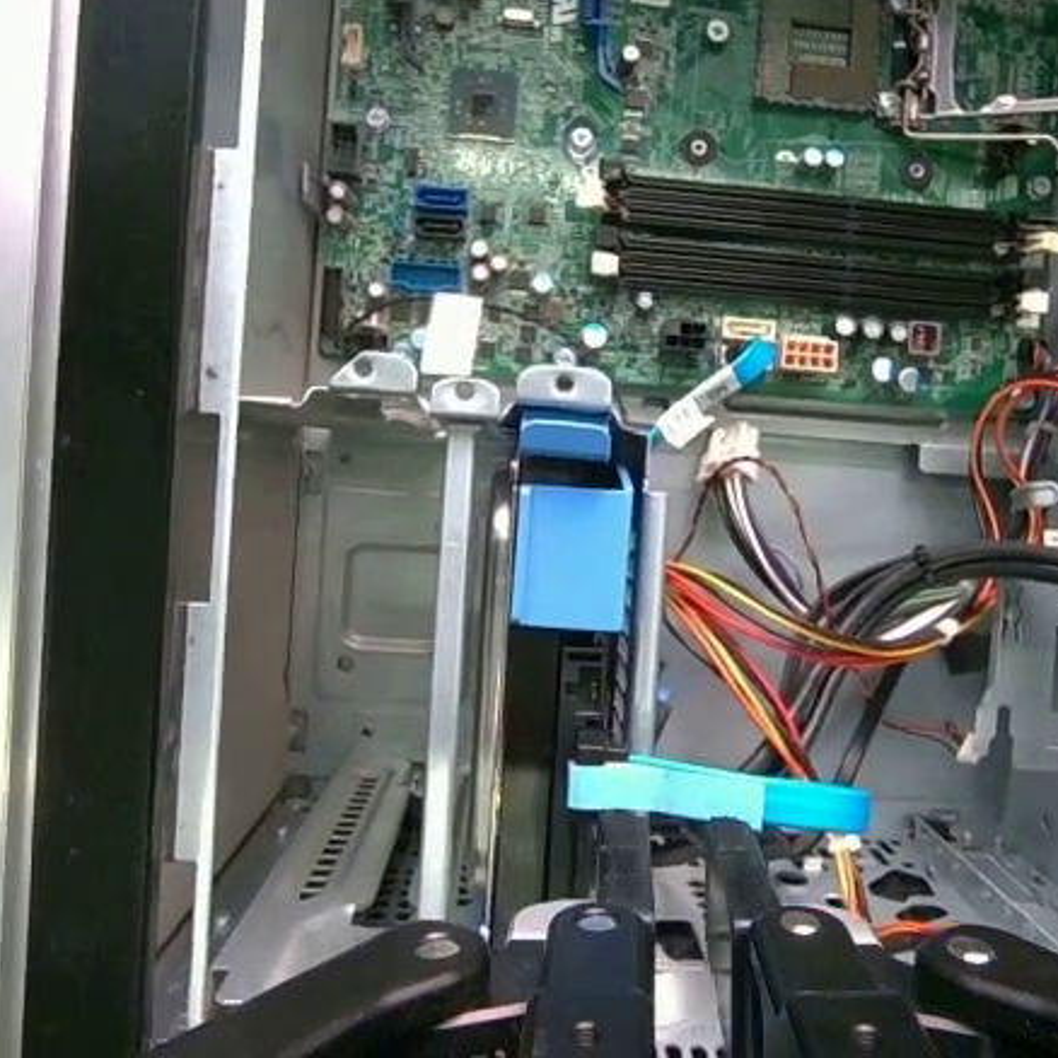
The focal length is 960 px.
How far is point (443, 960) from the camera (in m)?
0.100
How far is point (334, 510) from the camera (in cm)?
32.2
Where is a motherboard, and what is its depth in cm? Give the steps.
Pixel: (614, 109)
Edges: (329, 113), (1055, 159)
Span in pixels = sqrt((1055 - 329)**2 + (159 - 113)**2) = 727 px
Actual span ~ 24.2 cm
Depth = focal length * actual span / span in pixels = 960 * 24.2 / 727 = 32.0 cm
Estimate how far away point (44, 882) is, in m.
0.153
